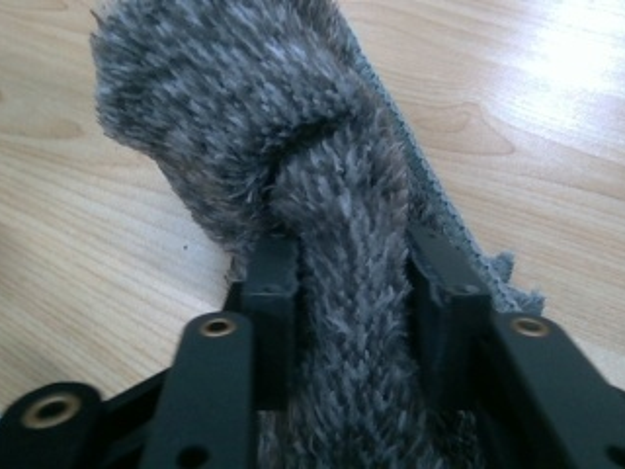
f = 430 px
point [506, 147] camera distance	6.2 inches
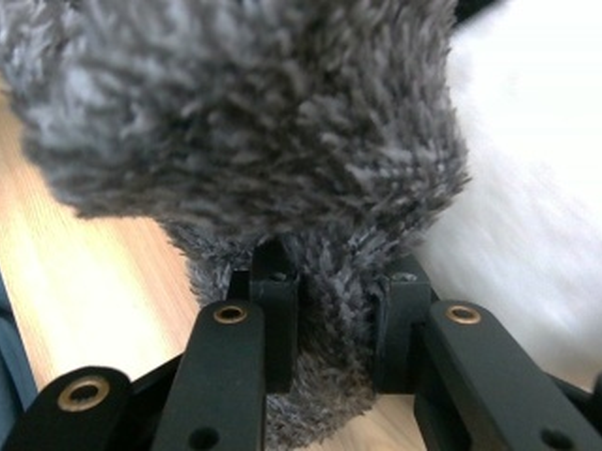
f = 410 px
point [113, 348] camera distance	8.1 inches
